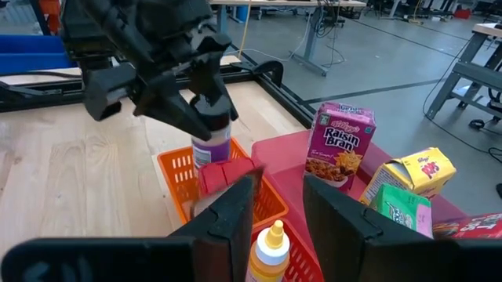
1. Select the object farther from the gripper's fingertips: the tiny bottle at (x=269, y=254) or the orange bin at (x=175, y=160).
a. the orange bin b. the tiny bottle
a
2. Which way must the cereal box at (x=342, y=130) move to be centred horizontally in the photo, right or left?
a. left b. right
a
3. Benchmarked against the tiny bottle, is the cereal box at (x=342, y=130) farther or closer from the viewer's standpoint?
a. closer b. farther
b
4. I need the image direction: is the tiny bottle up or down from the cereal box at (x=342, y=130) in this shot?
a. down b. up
a
